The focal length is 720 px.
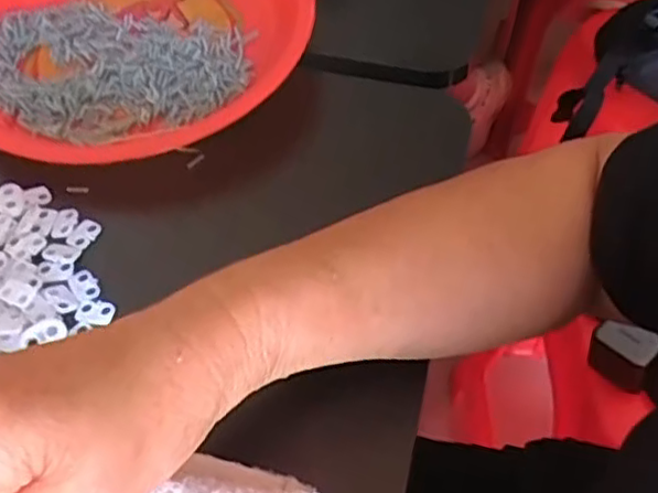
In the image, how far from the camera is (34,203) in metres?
0.412

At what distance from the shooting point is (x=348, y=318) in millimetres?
281

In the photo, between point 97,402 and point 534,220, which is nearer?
point 97,402

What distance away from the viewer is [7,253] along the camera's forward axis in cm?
39.2

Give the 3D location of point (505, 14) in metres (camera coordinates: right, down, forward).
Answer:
(0.296, -0.388, 1.192)

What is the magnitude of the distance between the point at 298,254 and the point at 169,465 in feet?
0.310

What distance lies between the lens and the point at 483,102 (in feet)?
4.229

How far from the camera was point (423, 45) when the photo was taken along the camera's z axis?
1346 millimetres

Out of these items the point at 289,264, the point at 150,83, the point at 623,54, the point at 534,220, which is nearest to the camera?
the point at 289,264

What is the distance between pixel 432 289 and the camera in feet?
0.974

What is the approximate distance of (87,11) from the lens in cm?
49.2

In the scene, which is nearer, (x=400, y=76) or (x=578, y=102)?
(x=400, y=76)

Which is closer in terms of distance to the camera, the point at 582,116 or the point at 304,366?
the point at 304,366

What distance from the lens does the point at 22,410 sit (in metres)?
0.209

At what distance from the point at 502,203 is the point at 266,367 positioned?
0.136m

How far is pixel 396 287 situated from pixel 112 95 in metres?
0.251

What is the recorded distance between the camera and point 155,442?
0.752 ft

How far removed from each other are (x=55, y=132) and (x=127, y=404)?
0.263 meters

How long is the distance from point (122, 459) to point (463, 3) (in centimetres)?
109.4

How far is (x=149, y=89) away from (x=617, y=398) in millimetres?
465

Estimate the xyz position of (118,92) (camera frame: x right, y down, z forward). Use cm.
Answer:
(-12.7, -9.4, 45.1)

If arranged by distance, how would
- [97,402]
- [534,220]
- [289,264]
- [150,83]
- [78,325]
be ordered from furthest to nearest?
[150,83], [78,325], [534,220], [289,264], [97,402]

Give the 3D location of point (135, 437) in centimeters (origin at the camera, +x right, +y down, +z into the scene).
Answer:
(-5.9, 5.8, 22.4)
